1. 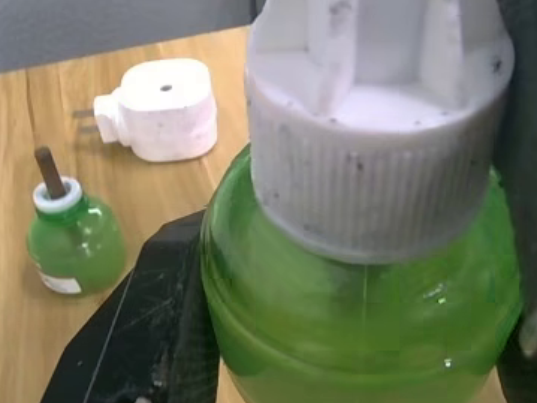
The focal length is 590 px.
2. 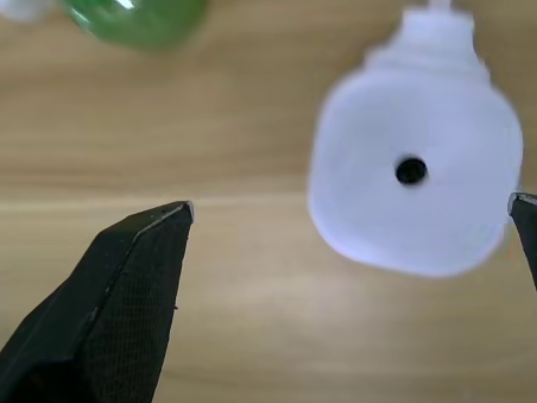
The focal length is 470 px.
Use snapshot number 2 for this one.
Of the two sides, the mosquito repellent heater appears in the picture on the right.
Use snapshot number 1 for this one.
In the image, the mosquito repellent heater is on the left.
